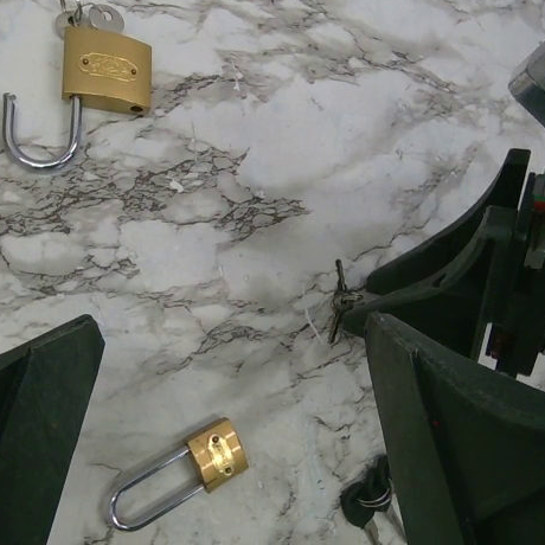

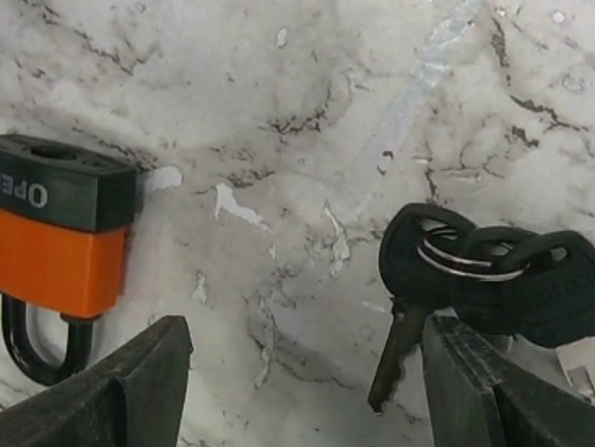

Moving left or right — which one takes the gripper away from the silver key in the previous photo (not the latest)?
Right
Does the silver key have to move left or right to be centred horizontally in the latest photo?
Left
